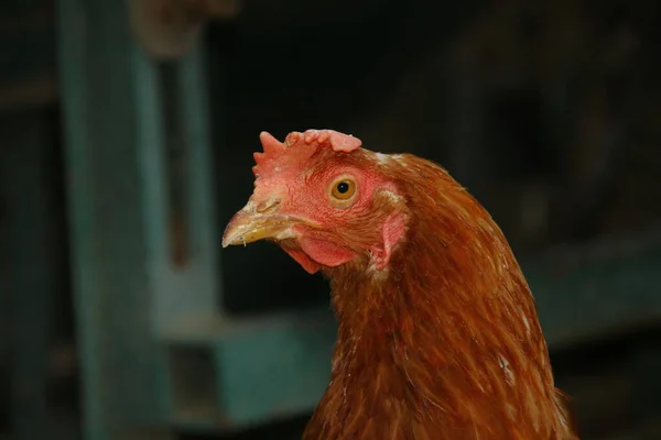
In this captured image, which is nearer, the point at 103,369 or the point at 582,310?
the point at 103,369

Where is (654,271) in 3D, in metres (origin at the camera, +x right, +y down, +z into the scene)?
(1.31, 0.21, 4.27)

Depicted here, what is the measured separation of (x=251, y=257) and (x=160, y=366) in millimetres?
2081

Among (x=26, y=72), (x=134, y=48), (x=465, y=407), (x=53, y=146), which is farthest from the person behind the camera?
(x=53, y=146)

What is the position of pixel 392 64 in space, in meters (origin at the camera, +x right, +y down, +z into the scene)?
(0.30, -0.76, 5.16)

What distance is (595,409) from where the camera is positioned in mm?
5719

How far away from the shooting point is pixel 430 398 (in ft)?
5.31

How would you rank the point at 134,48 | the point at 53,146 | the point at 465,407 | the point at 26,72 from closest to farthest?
the point at 465,407, the point at 134,48, the point at 26,72, the point at 53,146

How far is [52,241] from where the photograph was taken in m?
5.05

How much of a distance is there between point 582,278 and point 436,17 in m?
1.69

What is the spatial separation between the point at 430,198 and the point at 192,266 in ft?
5.20

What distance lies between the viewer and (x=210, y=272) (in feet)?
10.3

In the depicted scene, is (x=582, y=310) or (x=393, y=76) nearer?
(x=582, y=310)

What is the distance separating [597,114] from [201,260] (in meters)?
2.51

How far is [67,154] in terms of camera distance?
3195mm

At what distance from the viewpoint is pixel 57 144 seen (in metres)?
4.97

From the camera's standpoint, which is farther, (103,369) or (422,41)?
(422,41)

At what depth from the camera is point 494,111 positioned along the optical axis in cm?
538

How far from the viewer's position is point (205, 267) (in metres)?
3.12

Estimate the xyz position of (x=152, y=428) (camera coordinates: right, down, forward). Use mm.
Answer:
(-530, 622, 3152)

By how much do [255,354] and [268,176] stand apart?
143 centimetres

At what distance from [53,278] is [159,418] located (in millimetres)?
2174

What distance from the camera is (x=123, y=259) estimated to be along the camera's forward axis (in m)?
3.12
